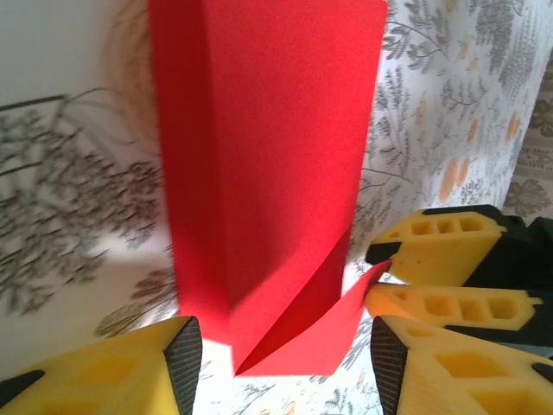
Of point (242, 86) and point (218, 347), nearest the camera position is point (242, 86).
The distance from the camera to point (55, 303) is 78 mm.
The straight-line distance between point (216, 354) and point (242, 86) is 96 mm.
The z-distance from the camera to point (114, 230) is 84 mm.
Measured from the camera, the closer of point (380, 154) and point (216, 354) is point (216, 354).
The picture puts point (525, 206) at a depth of 589 mm.
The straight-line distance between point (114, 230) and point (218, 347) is 65 mm.
